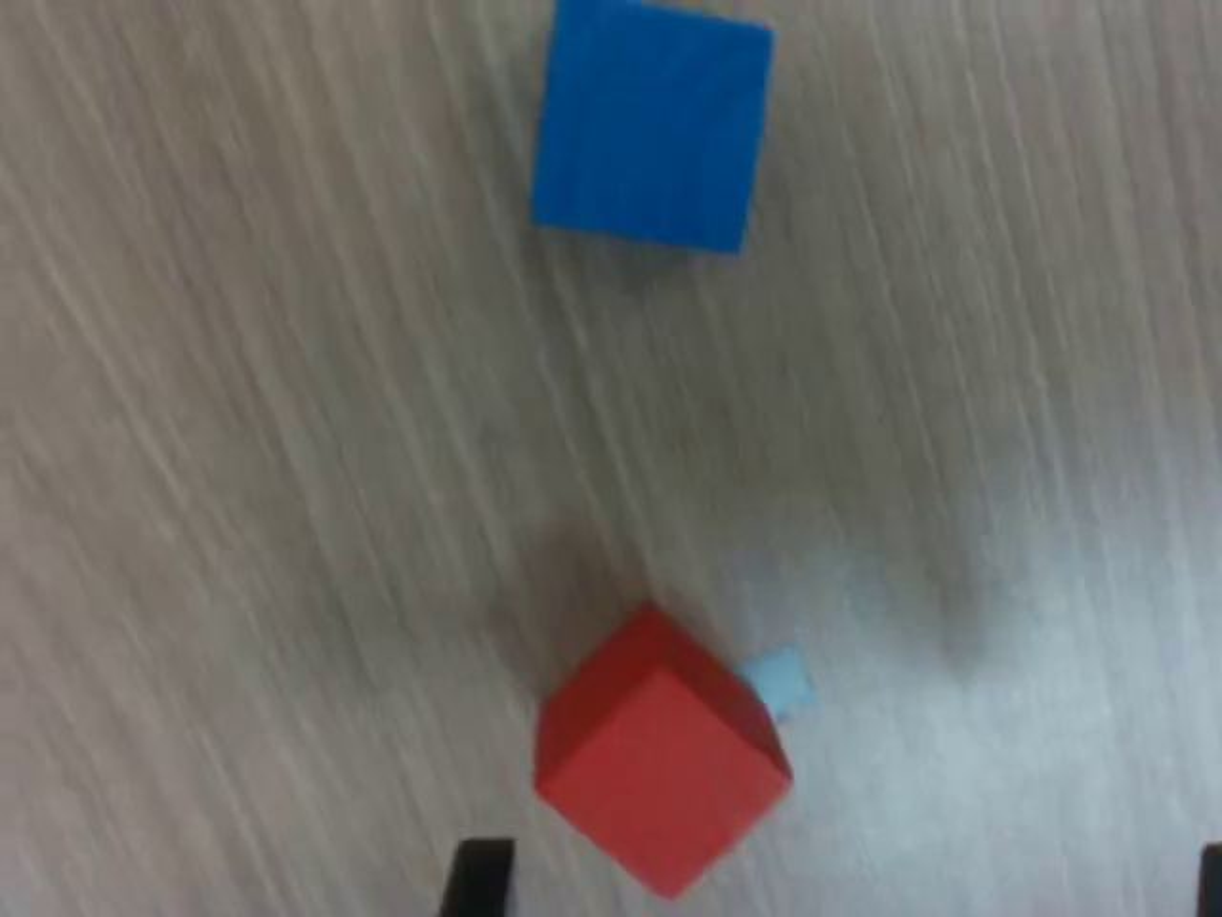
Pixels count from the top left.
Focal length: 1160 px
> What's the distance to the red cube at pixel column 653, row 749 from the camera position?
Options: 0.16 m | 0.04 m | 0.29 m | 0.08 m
0.16 m
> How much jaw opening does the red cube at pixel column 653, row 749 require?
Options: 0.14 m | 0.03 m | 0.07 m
0.03 m
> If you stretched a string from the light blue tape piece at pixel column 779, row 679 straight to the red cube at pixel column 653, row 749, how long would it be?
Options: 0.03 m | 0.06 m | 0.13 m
0.03 m
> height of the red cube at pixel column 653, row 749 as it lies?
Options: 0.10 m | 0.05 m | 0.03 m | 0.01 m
0.03 m
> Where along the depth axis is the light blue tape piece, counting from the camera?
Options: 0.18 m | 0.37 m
0.18 m
